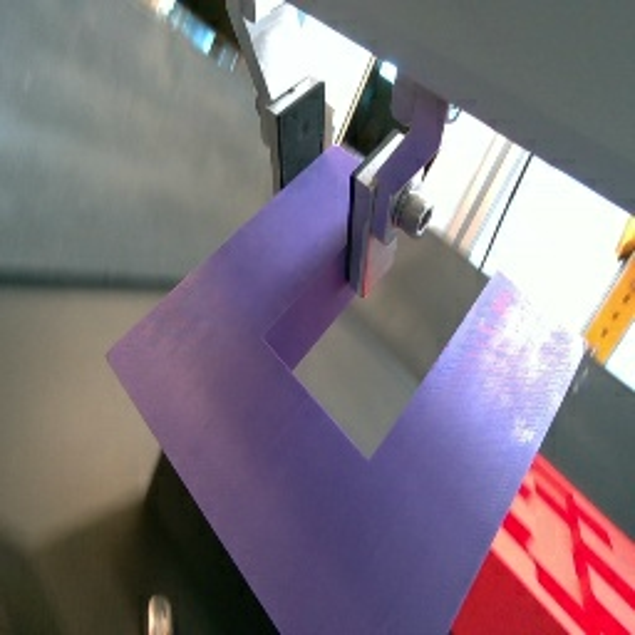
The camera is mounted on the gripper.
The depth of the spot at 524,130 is 9.4 cm.
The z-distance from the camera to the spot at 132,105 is 33.7 cm.
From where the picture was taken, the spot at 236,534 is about 13.1 cm away.
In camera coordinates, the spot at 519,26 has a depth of 8.6 cm.
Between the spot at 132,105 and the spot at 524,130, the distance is 33.7 cm.
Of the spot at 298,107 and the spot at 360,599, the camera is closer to the spot at 360,599.
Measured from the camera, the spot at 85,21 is 30.9 cm away.
